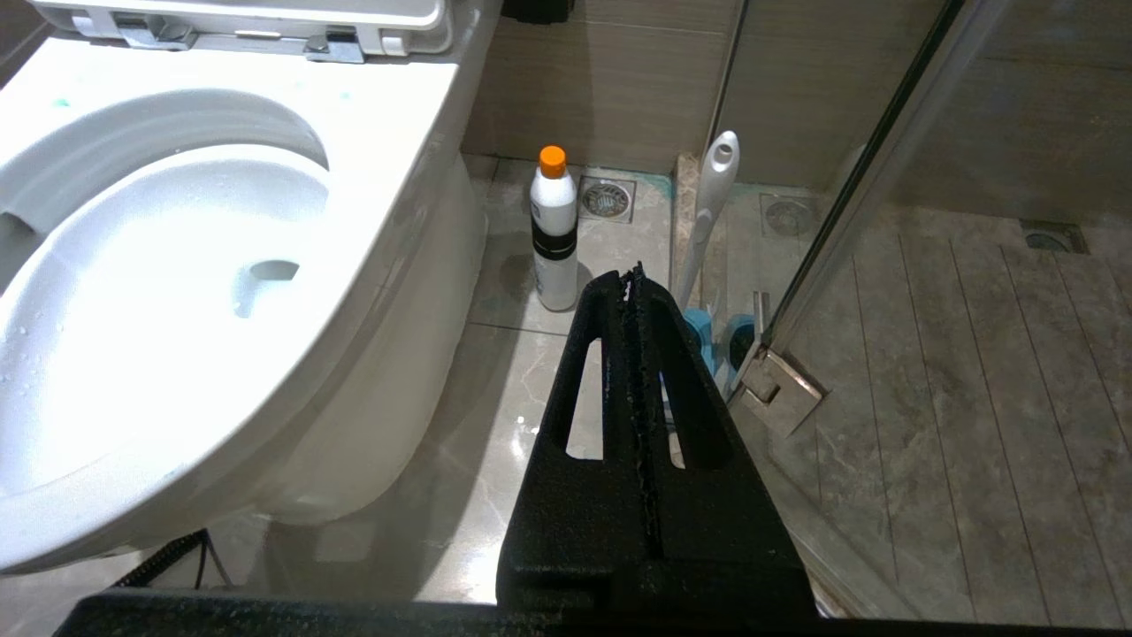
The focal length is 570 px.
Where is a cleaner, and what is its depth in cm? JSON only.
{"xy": [554, 227], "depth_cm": 74.2}
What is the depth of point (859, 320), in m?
0.382
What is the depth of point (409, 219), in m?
0.497
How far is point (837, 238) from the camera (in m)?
0.355
